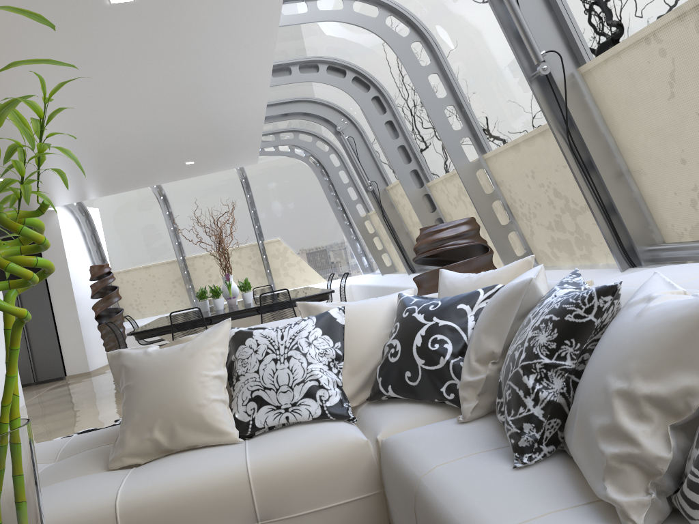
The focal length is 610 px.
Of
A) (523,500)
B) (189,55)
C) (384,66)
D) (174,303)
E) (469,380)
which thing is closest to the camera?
(523,500)

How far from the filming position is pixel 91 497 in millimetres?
2137

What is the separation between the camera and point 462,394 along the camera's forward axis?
213 centimetres

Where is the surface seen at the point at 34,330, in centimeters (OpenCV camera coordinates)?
(-546, 119, 1050)

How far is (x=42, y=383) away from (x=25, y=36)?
8.30m

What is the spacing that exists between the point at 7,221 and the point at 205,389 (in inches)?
62.7

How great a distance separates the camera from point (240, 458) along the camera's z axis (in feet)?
7.36

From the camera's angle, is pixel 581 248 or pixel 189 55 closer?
pixel 581 248

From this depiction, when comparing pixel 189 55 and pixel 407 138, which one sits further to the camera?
pixel 407 138

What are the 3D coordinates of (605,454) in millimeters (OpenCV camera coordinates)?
(539, 405, 1276)

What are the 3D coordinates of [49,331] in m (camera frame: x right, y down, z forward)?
(-5.20, 1.21, 10.49)

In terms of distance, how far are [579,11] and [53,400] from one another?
793 cm

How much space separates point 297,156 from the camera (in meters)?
10.6

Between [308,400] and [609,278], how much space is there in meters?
2.12

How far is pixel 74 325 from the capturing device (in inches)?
412

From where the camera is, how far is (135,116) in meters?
5.98

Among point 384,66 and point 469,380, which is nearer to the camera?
point 469,380

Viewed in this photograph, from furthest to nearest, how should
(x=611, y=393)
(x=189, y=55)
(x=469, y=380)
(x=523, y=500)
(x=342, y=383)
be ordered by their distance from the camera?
1. (x=189, y=55)
2. (x=342, y=383)
3. (x=469, y=380)
4. (x=523, y=500)
5. (x=611, y=393)

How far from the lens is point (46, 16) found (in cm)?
363

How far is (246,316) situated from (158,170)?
298 centimetres

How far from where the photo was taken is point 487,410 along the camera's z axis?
6.86 ft

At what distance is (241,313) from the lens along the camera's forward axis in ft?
23.7

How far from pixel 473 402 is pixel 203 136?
6052 mm
